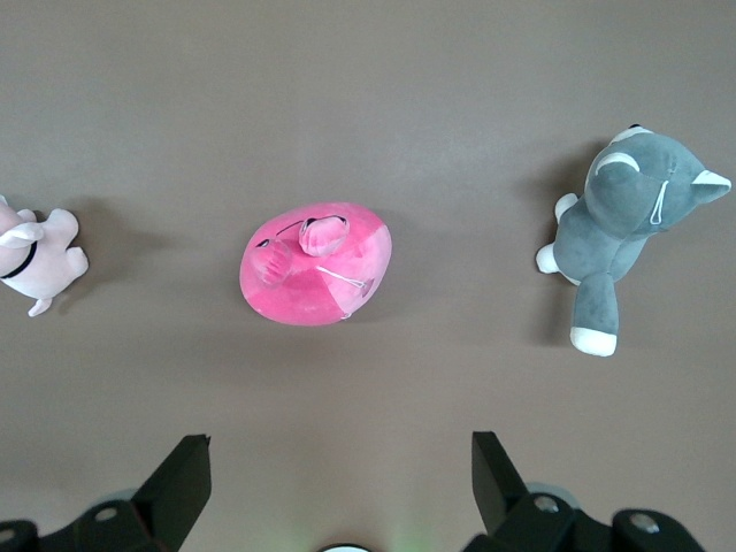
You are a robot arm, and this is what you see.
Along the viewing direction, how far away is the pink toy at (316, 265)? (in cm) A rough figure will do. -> 47 centimetres
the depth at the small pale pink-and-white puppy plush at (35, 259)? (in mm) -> 542 millimetres
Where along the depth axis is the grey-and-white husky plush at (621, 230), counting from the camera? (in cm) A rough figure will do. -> 50 centimetres
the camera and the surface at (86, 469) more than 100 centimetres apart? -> no
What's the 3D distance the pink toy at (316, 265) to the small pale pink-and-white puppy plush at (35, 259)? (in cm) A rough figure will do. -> 36 centimetres
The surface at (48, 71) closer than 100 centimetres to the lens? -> yes
